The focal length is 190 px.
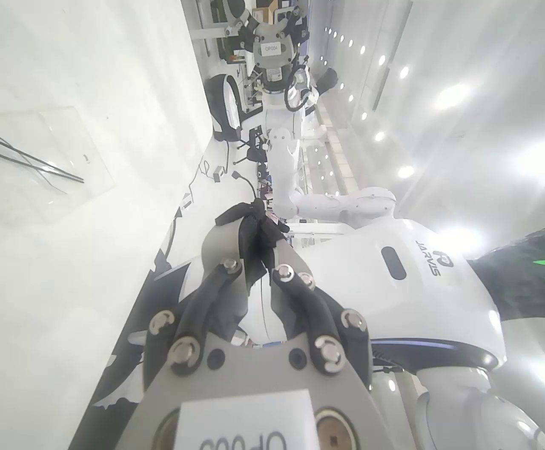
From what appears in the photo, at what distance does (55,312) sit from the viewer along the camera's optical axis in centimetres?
22.0

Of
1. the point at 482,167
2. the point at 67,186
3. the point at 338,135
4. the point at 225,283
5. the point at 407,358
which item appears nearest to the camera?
the point at 225,283

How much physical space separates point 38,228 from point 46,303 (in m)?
0.084

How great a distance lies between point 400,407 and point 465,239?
10.339 ft

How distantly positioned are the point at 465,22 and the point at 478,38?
40.5cm

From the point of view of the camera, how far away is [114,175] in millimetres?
299

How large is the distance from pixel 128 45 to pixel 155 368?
484 millimetres

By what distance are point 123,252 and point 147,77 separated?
13.46 inches

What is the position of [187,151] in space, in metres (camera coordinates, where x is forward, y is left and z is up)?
(0.533, 0.208, 0.200)

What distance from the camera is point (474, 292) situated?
1.061ft

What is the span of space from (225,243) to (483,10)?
559.0 centimetres

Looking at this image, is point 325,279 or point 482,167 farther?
point 482,167

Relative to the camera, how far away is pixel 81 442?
1.460 ft

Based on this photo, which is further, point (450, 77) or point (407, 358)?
point (450, 77)

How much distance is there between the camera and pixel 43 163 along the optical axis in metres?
0.209

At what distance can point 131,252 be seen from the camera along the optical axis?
33.0 centimetres

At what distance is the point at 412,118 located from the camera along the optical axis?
4.160 m

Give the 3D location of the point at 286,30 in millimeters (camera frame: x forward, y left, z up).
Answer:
(310, -40, 315)

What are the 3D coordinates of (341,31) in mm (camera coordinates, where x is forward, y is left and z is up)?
(5200, -2179, 5254)

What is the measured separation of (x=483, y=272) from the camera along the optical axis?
0.388m

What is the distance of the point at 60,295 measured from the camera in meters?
0.225

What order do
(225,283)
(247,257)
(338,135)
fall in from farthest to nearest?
(338,135), (247,257), (225,283)

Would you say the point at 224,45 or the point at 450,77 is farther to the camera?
the point at 450,77
